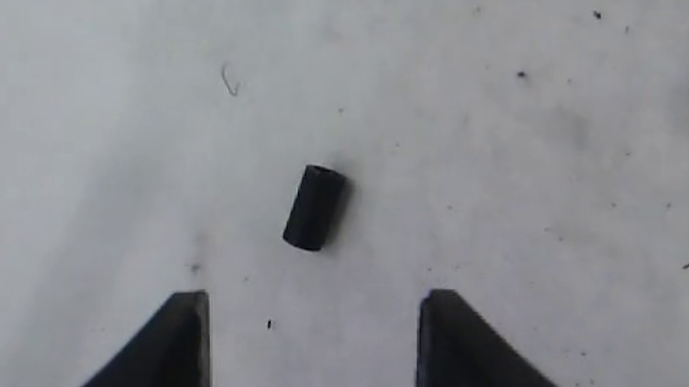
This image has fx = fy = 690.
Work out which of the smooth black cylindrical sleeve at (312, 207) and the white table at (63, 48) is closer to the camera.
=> the smooth black cylindrical sleeve
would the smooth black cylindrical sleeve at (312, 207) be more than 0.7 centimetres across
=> yes
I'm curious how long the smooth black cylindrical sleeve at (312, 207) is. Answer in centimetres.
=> 4 centimetres
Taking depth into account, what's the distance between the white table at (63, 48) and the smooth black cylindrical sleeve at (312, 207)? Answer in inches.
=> 8 inches
